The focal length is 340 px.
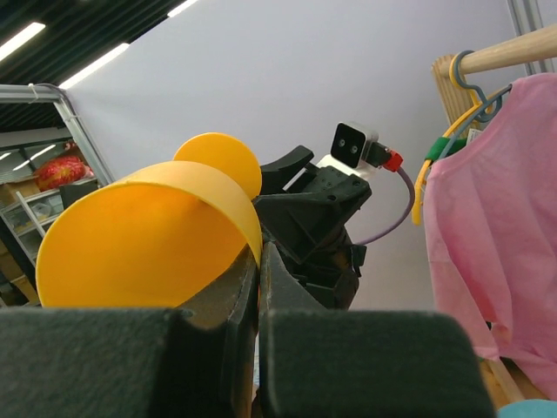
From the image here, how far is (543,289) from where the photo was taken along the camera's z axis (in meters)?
0.581

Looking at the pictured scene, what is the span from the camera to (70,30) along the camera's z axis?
2.676 metres

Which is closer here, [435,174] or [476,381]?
[476,381]

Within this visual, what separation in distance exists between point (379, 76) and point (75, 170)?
4.292m

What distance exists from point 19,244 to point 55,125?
5.073 feet

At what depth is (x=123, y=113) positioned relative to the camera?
869 mm

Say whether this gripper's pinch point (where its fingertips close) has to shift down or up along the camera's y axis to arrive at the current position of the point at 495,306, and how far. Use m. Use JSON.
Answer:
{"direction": "down", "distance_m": 0.141}

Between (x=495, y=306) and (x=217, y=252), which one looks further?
(x=495, y=306)

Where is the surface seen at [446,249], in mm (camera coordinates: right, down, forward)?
(253, 64, 501)

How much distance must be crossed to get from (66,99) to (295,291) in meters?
1.015

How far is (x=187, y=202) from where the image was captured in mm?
180

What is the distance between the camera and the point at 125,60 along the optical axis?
2.703 ft

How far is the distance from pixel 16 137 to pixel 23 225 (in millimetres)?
1102

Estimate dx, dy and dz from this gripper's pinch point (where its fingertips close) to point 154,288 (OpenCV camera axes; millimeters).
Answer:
(-54, 21, 19)

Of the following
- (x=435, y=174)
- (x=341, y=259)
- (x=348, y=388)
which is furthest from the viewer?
(x=435, y=174)

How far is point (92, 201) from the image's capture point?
0.449 ft

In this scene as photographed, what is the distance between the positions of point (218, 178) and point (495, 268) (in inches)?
21.40

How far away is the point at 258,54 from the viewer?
0.756m

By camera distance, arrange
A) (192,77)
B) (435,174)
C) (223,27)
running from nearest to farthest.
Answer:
(435,174) < (223,27) < (192,77)

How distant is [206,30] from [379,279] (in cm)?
73.5

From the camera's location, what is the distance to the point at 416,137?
74.6 centimetres

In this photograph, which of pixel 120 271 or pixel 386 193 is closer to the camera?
pixel 120 271

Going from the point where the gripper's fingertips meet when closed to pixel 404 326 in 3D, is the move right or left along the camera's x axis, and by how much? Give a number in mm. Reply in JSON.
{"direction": "right", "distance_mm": 19}

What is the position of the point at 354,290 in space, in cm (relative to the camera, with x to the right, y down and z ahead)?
(10.3, 10.9, 44.3)

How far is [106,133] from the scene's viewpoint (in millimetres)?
897

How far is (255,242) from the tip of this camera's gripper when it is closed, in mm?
23

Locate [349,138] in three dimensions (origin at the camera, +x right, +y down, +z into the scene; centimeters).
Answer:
(7.8, -7.2, 36.0)
